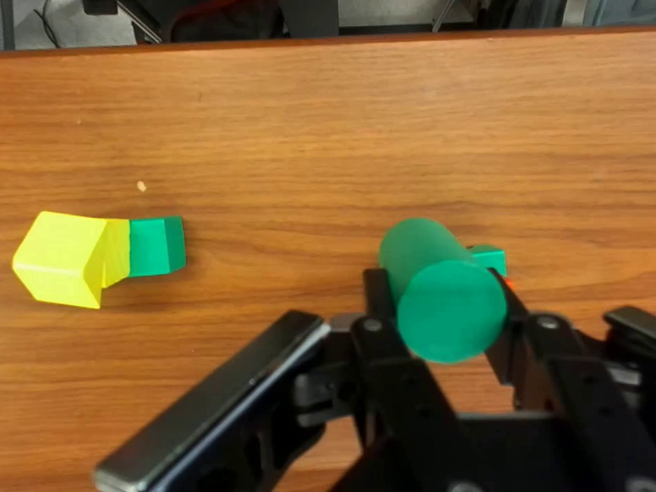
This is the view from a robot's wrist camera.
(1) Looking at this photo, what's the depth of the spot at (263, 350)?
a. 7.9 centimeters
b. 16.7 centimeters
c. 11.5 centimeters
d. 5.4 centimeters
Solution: c
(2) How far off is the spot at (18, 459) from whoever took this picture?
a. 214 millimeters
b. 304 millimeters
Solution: b
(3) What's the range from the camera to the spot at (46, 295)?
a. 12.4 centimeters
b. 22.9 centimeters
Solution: b
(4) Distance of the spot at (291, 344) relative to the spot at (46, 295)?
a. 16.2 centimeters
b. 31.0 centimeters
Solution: a
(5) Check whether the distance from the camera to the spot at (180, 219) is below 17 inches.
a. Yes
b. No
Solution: a
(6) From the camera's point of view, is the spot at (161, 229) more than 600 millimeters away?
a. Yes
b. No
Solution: b
